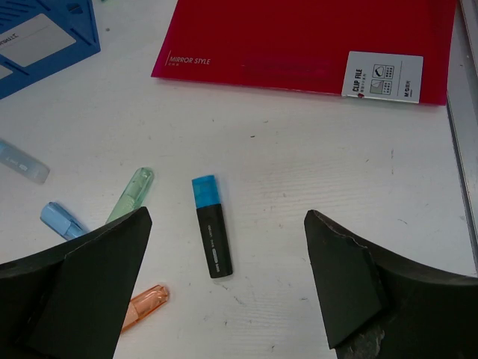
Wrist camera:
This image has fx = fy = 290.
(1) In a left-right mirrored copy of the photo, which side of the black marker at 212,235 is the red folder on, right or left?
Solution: left
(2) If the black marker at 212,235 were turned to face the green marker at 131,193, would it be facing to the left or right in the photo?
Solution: left
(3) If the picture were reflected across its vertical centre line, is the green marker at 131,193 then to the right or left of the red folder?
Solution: right
